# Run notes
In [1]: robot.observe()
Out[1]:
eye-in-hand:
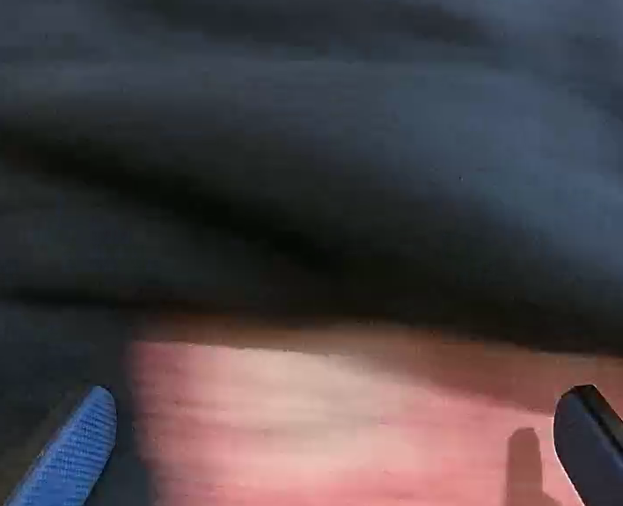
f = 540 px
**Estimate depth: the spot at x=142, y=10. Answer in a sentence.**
The distance between the lens and the spot at x=142, y=10 is 5.4 in.

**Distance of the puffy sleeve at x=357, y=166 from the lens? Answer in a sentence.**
The camera sees the puffy sleeve at x=357, y=166 at a depth of 4.2 in.

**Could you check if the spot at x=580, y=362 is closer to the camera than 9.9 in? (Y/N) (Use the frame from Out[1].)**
Y.

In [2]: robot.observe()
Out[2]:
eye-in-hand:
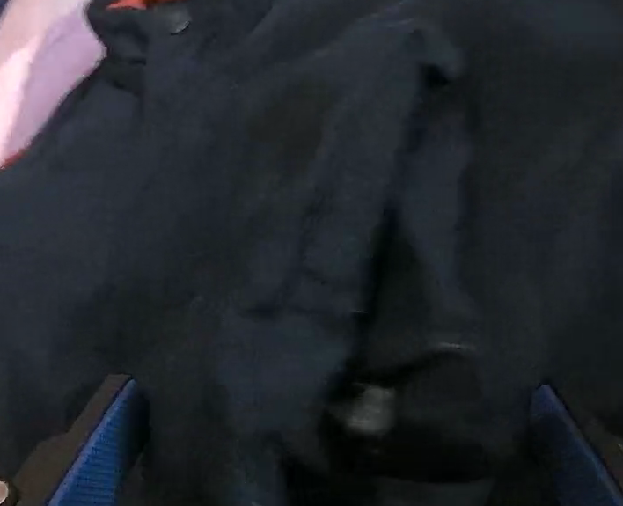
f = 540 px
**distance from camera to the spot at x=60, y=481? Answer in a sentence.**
The z-distance from the camera to the spot at x=60, y=481 is 3.0 in.

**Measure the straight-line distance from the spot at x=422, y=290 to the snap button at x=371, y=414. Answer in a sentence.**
The straight-line distance between the spot at x=422, y=290 and the snap button at x=371, y=414 is 1.3 in.

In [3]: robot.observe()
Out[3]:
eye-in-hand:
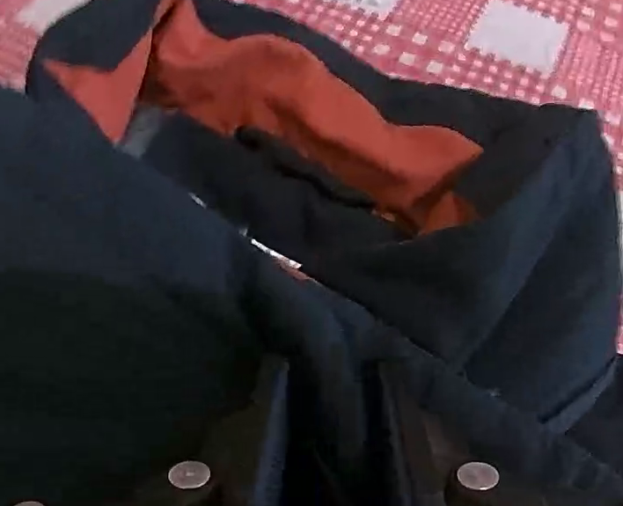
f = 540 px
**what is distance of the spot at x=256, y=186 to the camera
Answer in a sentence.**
The distance from the camera to the spot at x=256, y=186 is 7.0 in.

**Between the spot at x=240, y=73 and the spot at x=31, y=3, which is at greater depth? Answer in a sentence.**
From the camera's viewpoint, the farther of the spot at x=240, y=73 and the spot at x=31, y=3 is the spot at x=31, y=3.

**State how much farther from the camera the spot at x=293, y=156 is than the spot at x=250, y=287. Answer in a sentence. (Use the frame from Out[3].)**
Depth-wise, the spot at x=293, y=156 exceeds the spot at x=250, y=287 by 2.0 in.

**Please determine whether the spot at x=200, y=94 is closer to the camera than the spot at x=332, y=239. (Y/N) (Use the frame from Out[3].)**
N.

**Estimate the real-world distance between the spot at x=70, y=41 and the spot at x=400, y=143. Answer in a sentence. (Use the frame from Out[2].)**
The spot at x=70, y=41 and the spot at x=400, y=143 are 19.6 in apart.

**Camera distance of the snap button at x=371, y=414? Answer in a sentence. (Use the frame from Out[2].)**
The z-distance from the camera to the snap button at x=371, y=414 is 5.0 in.

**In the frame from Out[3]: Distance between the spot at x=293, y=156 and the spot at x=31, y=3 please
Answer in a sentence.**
The segment joining the spot at x=293, y=156 and the spot at x=31, y=3 has a length of 7.7 in.

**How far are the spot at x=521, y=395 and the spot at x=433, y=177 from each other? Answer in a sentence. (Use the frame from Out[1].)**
Taking depth into account, the spot at x=521, y=395 and the spot at x=433, y=177 are 2.1 in apart.

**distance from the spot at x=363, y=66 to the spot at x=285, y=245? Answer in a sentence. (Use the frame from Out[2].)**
The estimated distance from the spot at x=285, y=245 to the spot at x=363, y=66 is 2.2 in.

